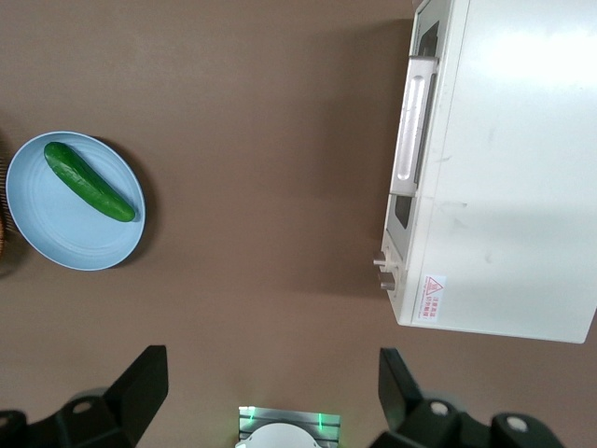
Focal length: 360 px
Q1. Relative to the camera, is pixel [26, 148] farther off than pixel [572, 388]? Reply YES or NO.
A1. NO

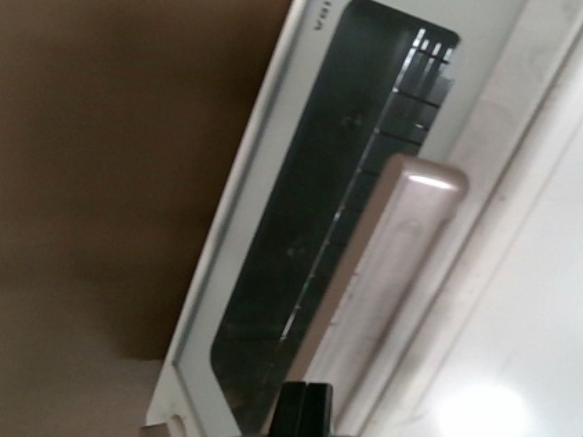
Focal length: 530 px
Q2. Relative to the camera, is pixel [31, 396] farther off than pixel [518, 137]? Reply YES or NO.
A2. YES

